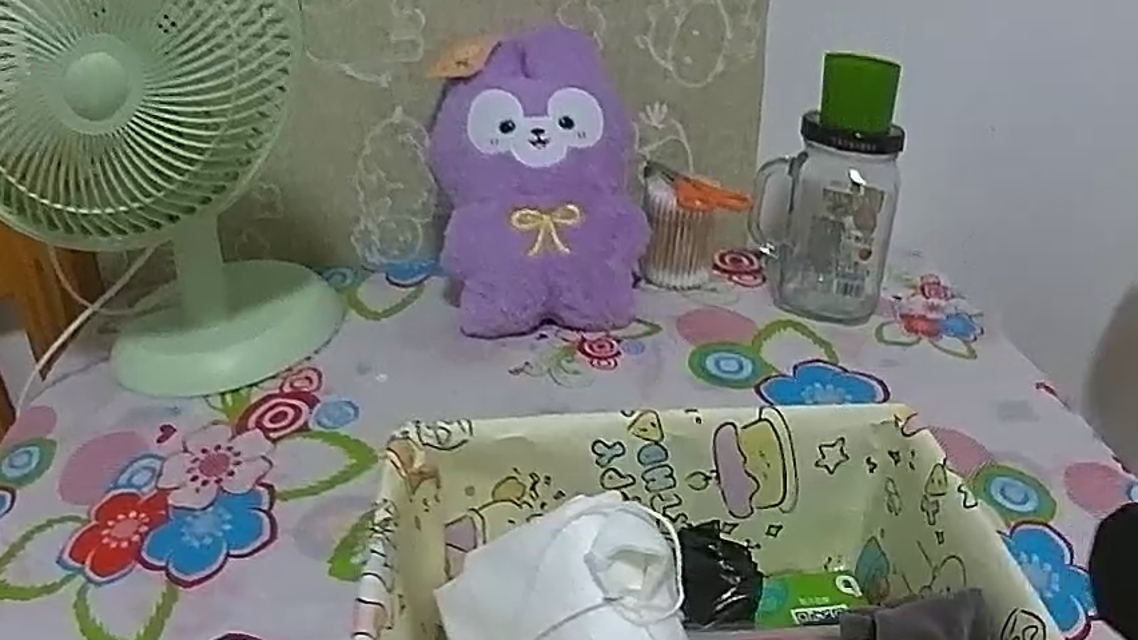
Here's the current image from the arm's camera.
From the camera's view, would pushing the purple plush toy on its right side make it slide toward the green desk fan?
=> Yes.
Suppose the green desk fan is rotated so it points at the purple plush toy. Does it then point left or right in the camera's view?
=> Right.
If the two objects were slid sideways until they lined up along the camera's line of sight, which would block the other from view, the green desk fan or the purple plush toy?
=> The green desk fan.
